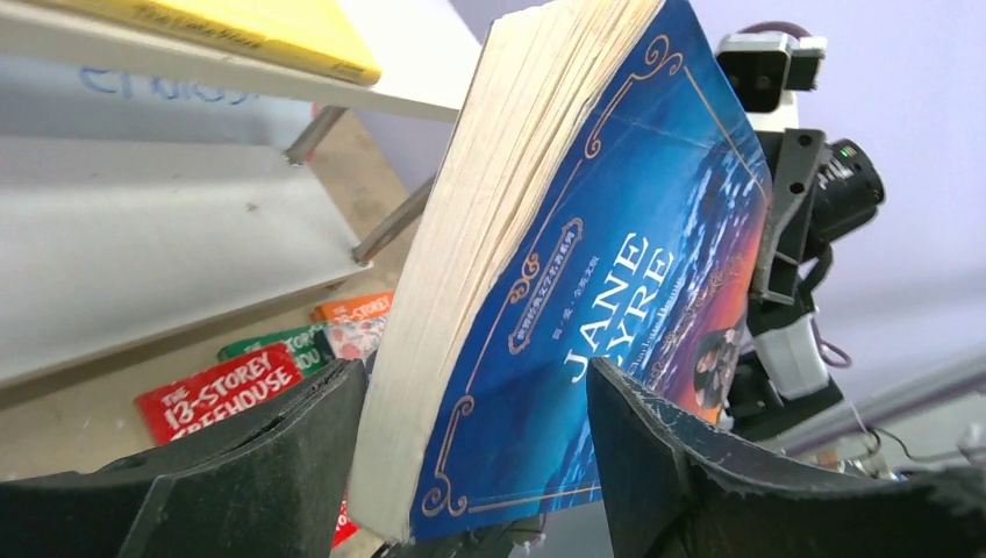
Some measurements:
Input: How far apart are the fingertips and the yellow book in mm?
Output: approximately 172 mm
